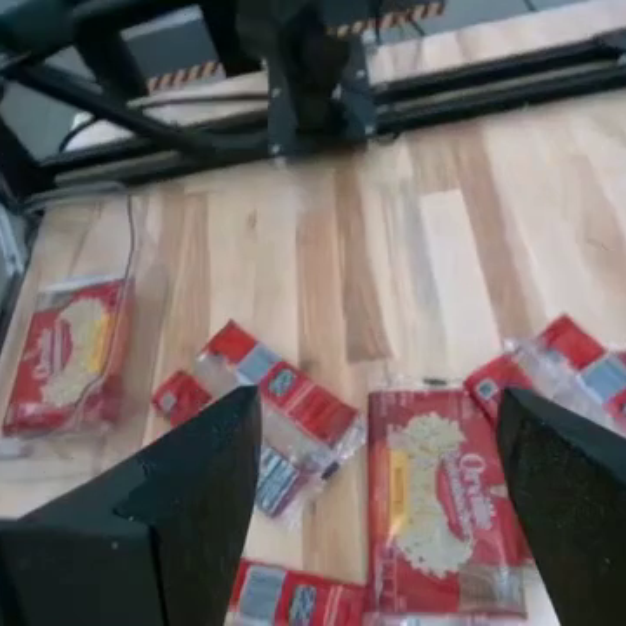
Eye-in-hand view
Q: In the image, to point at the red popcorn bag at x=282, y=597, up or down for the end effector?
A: Down
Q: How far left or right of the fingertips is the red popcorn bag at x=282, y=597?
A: Left by 1.8 inches
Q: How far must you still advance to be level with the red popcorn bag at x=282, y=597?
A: 7.9 inches
